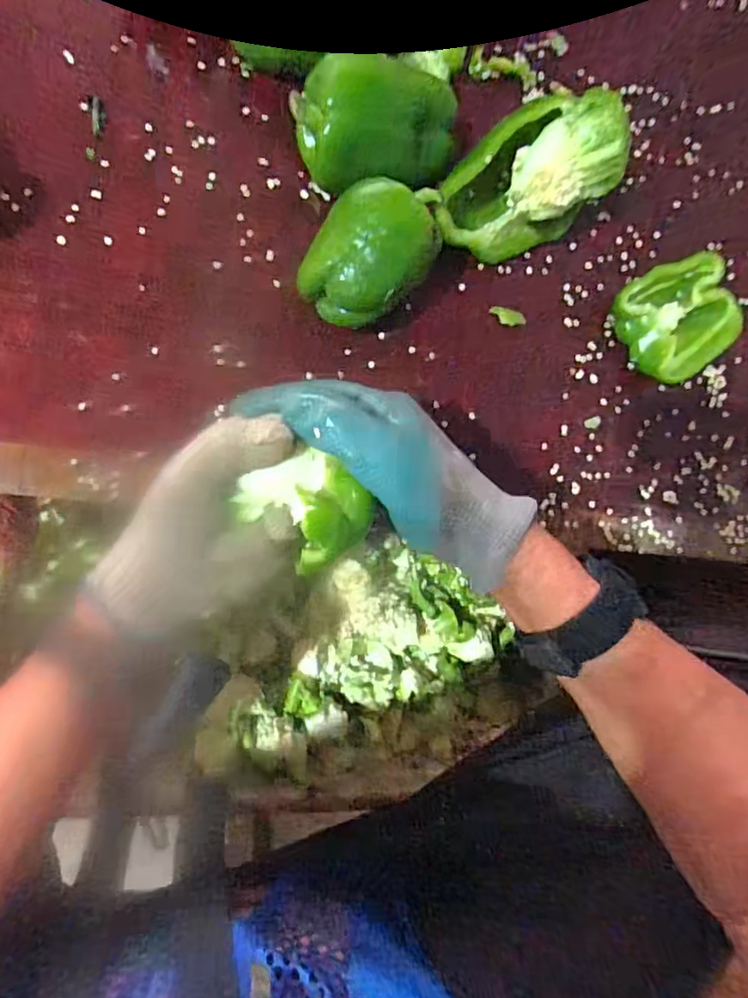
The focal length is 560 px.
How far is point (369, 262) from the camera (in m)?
0.316
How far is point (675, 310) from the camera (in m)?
0.372
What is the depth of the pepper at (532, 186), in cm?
35.7
